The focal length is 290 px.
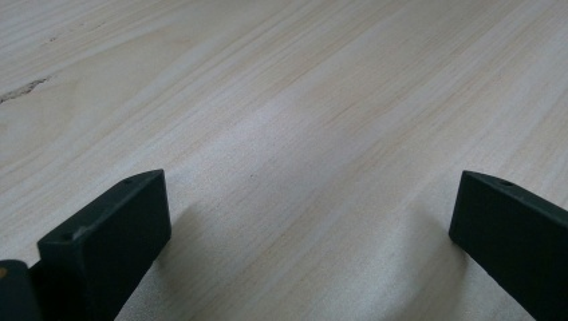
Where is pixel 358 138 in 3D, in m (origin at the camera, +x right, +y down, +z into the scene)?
(0.030, -0.008, 0.114)

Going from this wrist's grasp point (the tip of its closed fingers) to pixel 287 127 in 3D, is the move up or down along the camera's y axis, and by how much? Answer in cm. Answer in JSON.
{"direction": "up", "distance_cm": 2.0}

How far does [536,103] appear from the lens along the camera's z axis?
0.400 ft

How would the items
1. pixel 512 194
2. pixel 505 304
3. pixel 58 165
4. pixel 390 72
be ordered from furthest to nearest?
pixel 390 72, pixel 58 165, pixel 505 304, pixel 512 194

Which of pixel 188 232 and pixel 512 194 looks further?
pixel 188 232

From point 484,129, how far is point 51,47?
0.642ft

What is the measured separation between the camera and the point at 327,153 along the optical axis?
0.363ft

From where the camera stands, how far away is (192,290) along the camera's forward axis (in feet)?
0.291

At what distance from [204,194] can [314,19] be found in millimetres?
104

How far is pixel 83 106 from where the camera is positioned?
120 mm

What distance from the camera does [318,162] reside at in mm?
109

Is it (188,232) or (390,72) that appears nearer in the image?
(188,232)

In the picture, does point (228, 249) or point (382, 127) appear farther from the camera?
point (382, 127)

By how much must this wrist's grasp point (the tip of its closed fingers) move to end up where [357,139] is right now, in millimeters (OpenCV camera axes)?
(18, -15, 1)

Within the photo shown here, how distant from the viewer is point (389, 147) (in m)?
0.112

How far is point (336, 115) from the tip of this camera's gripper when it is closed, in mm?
28

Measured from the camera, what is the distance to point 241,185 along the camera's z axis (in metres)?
0.105

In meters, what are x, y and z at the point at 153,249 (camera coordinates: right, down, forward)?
(-0.035, 0.024, 0.077)

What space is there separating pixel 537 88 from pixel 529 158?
0.126ft

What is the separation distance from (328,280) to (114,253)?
61 millimetres

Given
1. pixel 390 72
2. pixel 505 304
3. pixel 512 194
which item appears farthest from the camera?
pixel 390 72

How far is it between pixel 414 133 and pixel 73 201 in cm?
13.0

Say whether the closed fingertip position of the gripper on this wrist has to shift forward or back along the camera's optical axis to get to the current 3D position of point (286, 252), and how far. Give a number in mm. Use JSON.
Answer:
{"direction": "back", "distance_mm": 18}

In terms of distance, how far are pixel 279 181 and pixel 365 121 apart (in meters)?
0.044

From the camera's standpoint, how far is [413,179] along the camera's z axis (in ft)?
0.347

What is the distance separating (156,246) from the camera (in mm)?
78

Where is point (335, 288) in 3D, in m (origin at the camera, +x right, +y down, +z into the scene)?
(0.016, 0.040, 0.089)
